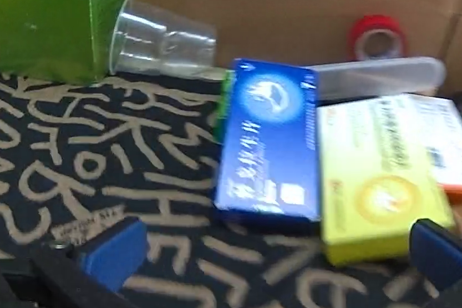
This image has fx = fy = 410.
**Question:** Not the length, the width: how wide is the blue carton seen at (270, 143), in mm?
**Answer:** 55mm.

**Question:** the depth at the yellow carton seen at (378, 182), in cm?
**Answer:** 22.4cm.

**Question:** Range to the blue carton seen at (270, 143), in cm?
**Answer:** 23.9cm.

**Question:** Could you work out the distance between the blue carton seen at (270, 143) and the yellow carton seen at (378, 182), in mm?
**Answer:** 66mm.

